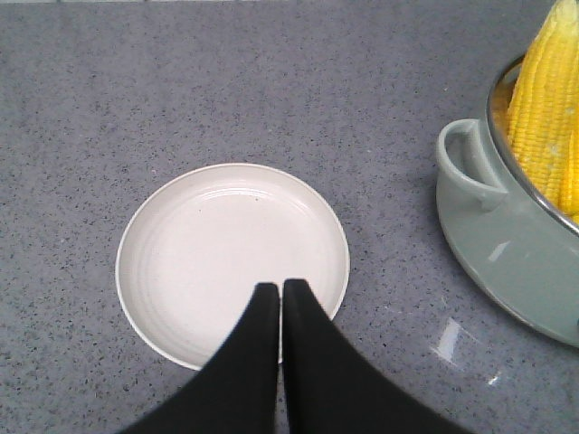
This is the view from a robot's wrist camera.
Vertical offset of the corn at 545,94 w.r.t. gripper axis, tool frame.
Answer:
Up by 2.0 cm
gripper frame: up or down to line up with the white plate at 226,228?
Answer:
Down
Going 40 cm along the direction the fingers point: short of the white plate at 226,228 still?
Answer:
Nope
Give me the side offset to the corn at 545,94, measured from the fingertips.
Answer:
Right by 20.5 cm
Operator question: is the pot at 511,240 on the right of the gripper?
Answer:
Yep
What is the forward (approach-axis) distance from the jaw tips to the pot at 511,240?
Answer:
18.5 cm
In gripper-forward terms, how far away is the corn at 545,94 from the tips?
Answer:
23.9 cm
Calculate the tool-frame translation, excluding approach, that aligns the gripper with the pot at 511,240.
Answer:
Right by 17.0 cm and down by 7.4 cm
